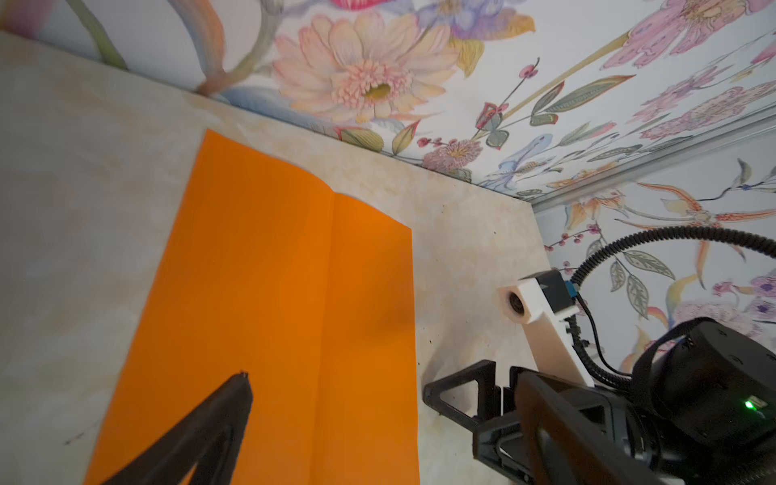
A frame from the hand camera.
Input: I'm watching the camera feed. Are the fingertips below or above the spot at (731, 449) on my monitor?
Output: Above
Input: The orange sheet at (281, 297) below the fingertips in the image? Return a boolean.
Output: False
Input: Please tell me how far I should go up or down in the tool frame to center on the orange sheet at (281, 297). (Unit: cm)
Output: 3.1 down
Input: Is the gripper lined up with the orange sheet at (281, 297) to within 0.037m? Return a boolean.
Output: False
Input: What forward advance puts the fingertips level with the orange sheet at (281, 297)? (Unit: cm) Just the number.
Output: 8.7
